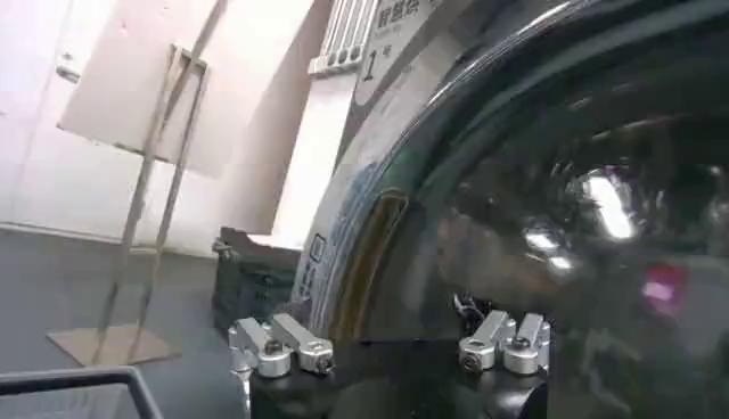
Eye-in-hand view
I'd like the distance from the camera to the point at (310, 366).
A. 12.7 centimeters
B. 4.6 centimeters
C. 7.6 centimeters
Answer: A
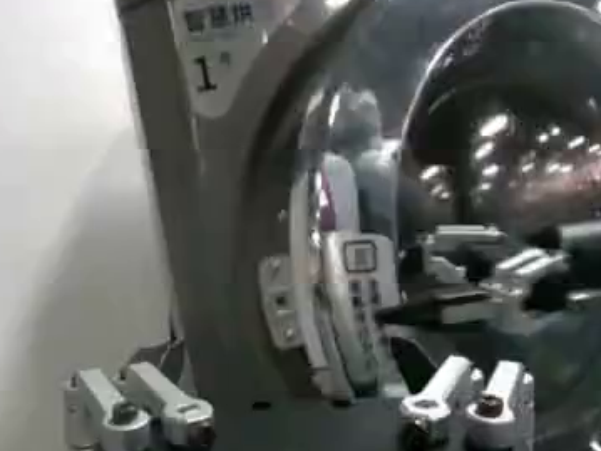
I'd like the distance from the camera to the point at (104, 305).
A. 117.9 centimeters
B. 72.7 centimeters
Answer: A
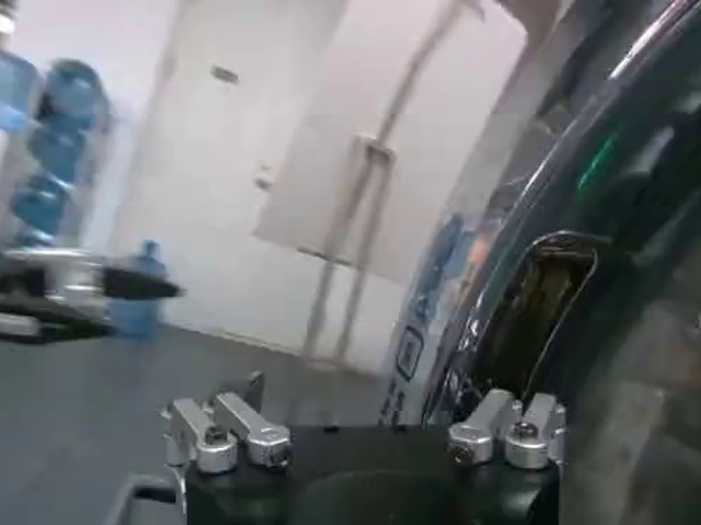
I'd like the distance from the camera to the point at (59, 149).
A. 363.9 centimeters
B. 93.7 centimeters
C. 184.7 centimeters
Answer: C
